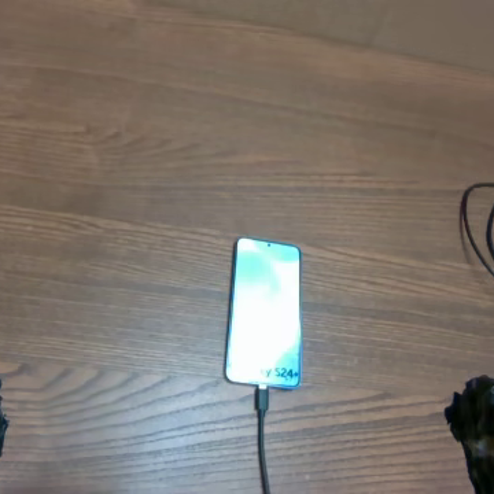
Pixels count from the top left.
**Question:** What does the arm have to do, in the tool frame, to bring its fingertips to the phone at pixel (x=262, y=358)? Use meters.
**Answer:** Right by 0.046 meters; down by 0.224 meters; forward by 0.281 meters

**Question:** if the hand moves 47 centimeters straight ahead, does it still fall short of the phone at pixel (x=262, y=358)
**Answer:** No

